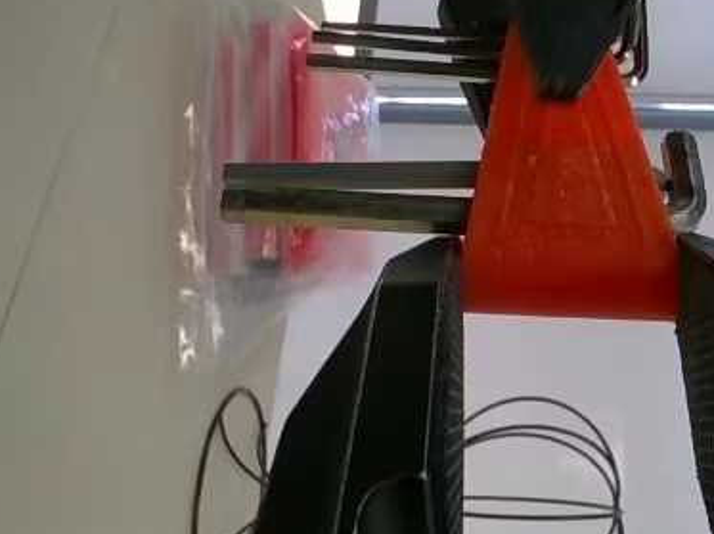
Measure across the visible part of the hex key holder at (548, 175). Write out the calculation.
Physical size ≈ 2.3 cm
Edges: (480, 172), (658, 180)
Size in the image = sqrt((658 - 480)^2 + (180 - 172)^2) = 178 px
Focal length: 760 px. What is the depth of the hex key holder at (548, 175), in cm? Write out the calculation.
Depth = focal length * physical size / size in the image = 760 * 2.3 / 178 = 9.8 cm
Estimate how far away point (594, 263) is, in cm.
9.4
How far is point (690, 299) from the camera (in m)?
0.090
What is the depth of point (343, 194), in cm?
10.5
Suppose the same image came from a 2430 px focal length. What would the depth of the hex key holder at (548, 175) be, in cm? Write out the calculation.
Depth = focal length * physical size / size in the image = 2430 * 2.3 / 178 = 31.4 cm
